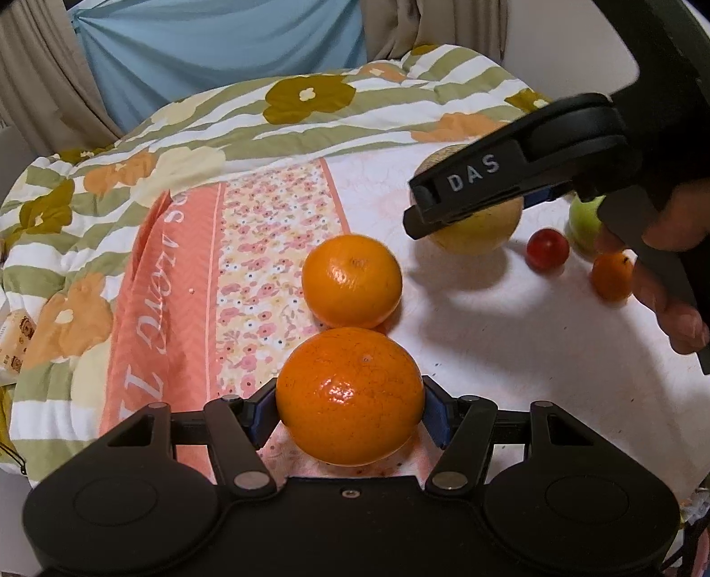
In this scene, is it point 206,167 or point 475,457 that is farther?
point 206,167

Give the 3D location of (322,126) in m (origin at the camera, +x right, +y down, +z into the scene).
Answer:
(-0.076, -0.393, 0.744)

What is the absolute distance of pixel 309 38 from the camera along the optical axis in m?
1.136

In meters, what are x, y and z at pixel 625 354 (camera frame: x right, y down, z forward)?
(0.187, 0.042, 0.173)

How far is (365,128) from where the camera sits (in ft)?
2.407

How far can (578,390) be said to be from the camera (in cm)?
16.4

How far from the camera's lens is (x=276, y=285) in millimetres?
234

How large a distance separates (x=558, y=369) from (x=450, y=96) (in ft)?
2.766

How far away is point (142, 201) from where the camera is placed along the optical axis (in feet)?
2.170

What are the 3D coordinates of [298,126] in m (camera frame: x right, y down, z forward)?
(-0.138, -0.405, 0.760)

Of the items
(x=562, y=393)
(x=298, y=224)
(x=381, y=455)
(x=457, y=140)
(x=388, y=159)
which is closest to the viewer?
(x=381, y=455)

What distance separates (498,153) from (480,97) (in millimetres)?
884

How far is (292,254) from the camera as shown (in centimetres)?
25.1

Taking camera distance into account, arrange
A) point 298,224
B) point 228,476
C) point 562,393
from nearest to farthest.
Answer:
point 228,476 < point 562,393 < point 298,224

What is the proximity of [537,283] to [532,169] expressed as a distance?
0.505 ft

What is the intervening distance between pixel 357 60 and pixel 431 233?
1.475 m

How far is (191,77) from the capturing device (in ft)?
3.576

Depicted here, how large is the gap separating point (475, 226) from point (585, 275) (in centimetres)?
12.4

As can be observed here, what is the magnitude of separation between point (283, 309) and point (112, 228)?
694 mm

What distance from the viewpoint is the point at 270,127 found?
0.779 meters

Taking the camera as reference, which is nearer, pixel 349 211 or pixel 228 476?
pixel 228 476

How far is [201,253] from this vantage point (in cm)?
26.3
